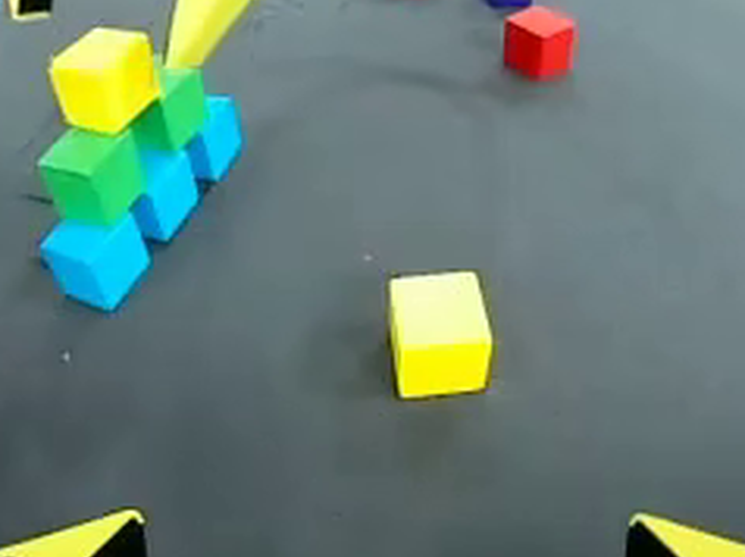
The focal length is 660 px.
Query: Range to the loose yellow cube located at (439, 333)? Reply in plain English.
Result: Judging by eye, the loose yellow cube located at (439, 333) is 21.0cm from the camera.
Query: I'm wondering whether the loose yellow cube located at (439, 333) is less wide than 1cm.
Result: No
